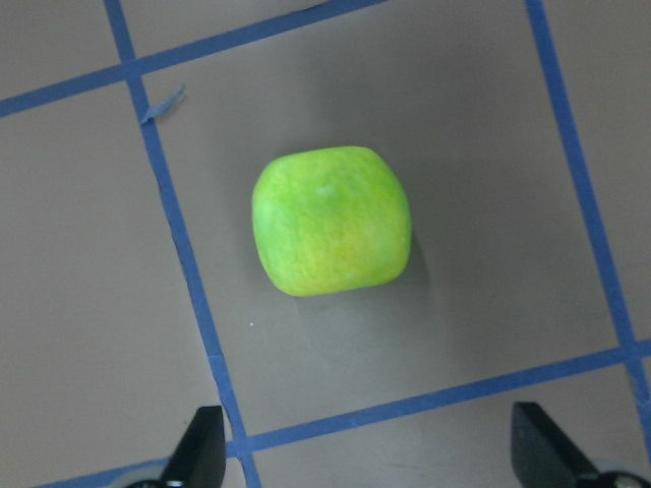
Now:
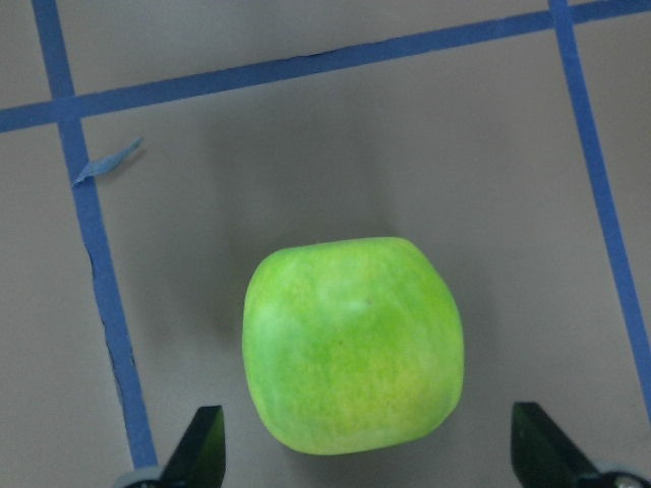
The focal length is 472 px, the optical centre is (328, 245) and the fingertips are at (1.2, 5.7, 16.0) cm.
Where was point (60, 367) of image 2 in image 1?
[142, 255]
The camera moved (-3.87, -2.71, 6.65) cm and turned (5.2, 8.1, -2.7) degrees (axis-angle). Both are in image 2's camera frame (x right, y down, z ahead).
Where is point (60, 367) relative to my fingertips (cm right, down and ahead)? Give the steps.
Match in image 1: (142, 255)
Lens distortion: small
With the camera's turn undone = (142, 255) rotated by (-5.2, -8.1, 2.7) degrees = (57, 289)
Disparity in y = 289 - 367 = -78 px
Pixels from centre = 289 - 245 = 44 px
Depth = (focal length × move down - pixels from centre × move ahead) / disparity = (472 × (-2.71) - 44 × 6.65) / (-78) = (-1279.12 - 292.6) / (-78) = -1571.72 / (-78) = 20.2 cm
Right of the camera = (x - centre x) × depth / focal length = (60 - 328) × 20.2 / 472 = -11.5 cm
Down from the camera = (y - centre y) × depth / focal length = (367 - 245) × 20.2 / 472 = 5.2 cm
Offset = (right, down, depth) - fingertips = (-11.5, 5.2, 20.2) - (1.2, 5.7, 16.0) = (-12.7, -0.5, 4.2) cm
Between the fingers? no
